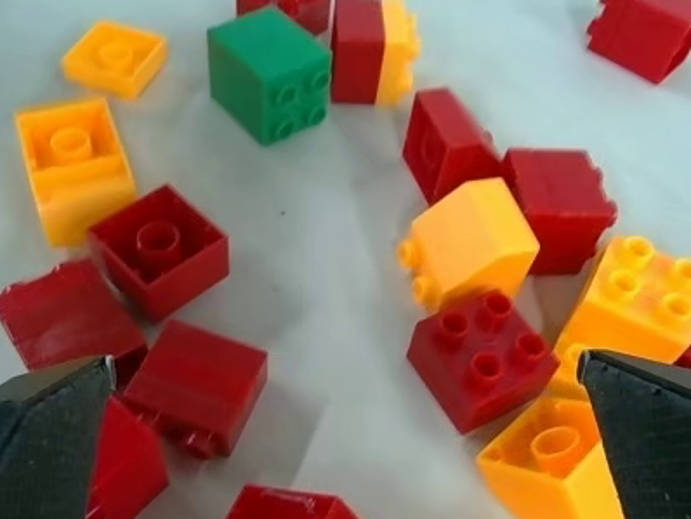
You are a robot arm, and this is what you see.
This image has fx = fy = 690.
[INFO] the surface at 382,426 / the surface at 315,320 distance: 4.1 centimeters
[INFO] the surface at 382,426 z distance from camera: 19.2 centimeters
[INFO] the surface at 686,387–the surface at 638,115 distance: 24.8 centimeters
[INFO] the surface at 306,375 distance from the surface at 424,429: 3.7 centimeters
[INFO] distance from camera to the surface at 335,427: 19.1 centimeters
